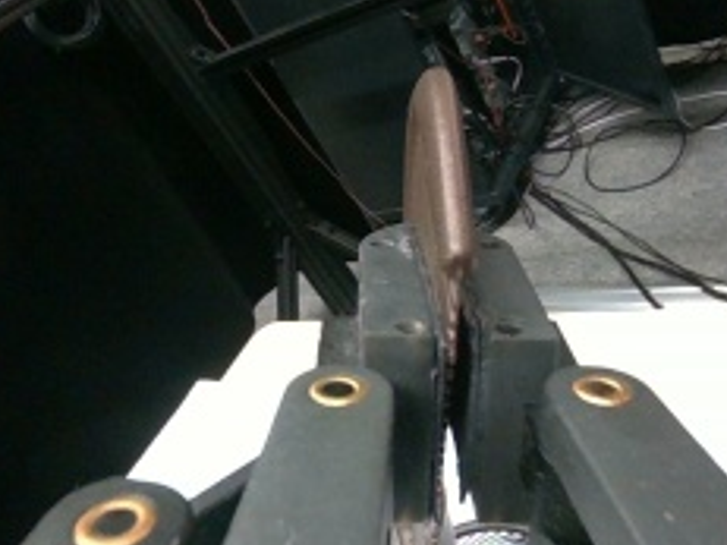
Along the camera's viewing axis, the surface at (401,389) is 0.08 m out.
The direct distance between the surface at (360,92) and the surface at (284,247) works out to 0.41 m.
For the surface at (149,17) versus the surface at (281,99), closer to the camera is the surface at (149,17).
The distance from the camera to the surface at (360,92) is 1.57 m.
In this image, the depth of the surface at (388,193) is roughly 1.74 m.
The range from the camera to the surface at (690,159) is 1.58 m.
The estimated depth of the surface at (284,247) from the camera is 1.66 m.
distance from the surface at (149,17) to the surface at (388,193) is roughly 0.71 m
